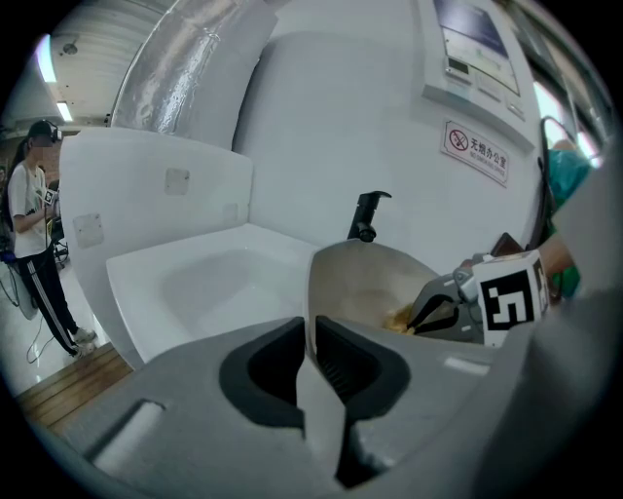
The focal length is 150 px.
Operator: Tell me the distance from the camera to point column 341, row 207.
[A] 6 centimetres
[B] 41 centimetres
[C] 11 centimetres
[D] 21 centimetres
Robot: [B] 41 centimetres
Operator: In this photo, does point column 279, row 193 lie less than 80 centimetres from the point the shot was taken from?
[A] Yes
[B] No
Robot: [A] Yes
Operator: Depth to point column 288, row 272, please.
[A] 33 centimetres
[B] 72 centimetres
[C] 344 centimetres
[D] 158 centimetres
Robot: [A] 33 centimetres
Operator: the depth at point column 218, row 155?
[A] 9 centimetres
[B] 17 centimetres
[C] 32 centimetres
[D] 63 centimetres
Robot: [C] 32 centimetres
Operator: What distance is there between point column 341, row 207 and point column 335, row 157?
[A] 9 centimetres
[B] 14 centimetres
Robot: [B] 14 centimetres
Operator: What's the camera depth reading for point column 404, row 241?
[A] 37 centimetres
[B] 13 centimetres
[C] 22 centimetres
Robot: [A] 37 centimetres
Operator: Point column 431, row 261 is how far from the camera?
[A] 59 centimetres
[B] 21 centimetres
[C] 35 centimetres
Robot: [C] 35 centimetres
